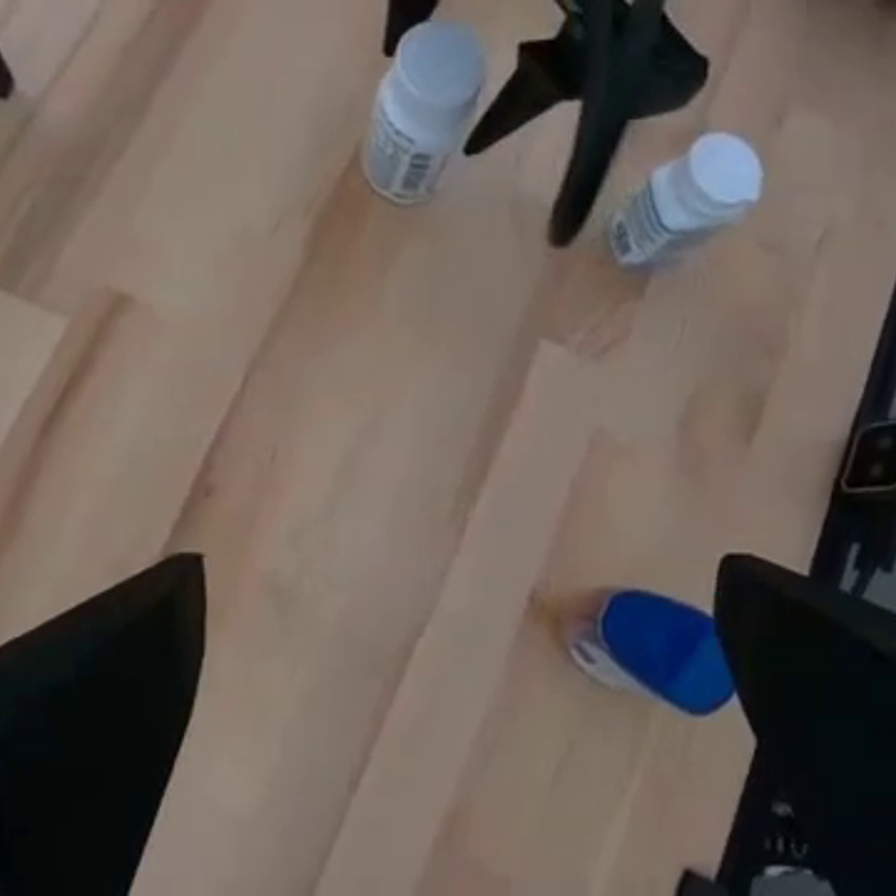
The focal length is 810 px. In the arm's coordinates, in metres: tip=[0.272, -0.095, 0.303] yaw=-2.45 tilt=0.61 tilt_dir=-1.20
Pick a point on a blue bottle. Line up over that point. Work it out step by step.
Blue bottle: at (655, 653)
Going straight down, the gripper lands at: (287, 630)
Gap right in the picture ≈ 0.154 m
Gap up in the picture ≈ -0.012 m
Picture right, in the arm's axes = (cos(yaw), sin(yaw)) = (cos(-2.45), sin(-2.45)) = (-0.770, -0.638)
Picture up, in the arm's axes = (-sin(yaw), cos(yaw)) = (0.638, -0.770)
Move = gap right * picture right + gap up * picture up = 0.154 * (-0.770, -0.638) + (-0.012) * (0.638, -0.770) = (-0.126, -0.089) m
New position = tip + move = (0.272, -0.095) + (-0.126, -0.089) = (0.146, -0.184) m
Length of the move = sqrt((-0.126)^2 + (-0.089)^2) = 0.154 m
Lined up before the move (within 0.02 m)? 0.154 >= 0.02, so no
